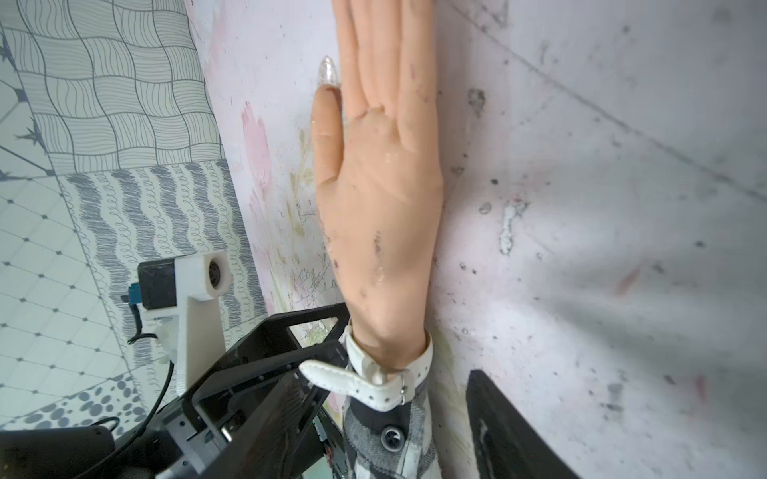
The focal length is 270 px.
To line the gripper up with the white strap at pixel (363, 383), it needs to move 9 millimetres to the left.
